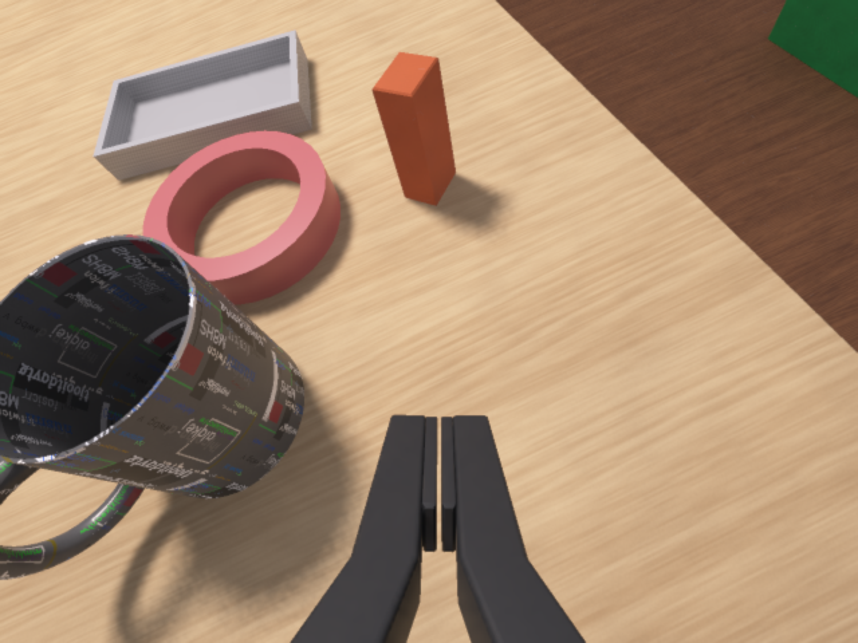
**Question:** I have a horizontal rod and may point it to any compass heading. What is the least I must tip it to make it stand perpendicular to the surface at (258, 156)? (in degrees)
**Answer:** 0 deg.

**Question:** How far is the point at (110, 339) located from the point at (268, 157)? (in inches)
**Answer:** 5.3 in.

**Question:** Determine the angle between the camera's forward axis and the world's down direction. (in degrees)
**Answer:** 29 deg.

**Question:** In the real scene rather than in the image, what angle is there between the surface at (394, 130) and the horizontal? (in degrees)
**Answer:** 90 deg.

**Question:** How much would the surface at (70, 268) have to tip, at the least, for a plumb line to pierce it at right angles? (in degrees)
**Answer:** 90 deg.

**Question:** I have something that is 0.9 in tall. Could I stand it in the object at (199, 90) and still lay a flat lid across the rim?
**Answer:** No.

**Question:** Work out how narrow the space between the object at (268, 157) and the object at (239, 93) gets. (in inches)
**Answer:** 0.8 in.

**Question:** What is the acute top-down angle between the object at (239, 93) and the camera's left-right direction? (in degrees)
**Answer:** 10 deg.

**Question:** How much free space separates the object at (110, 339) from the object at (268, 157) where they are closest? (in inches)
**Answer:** 0.8 in.

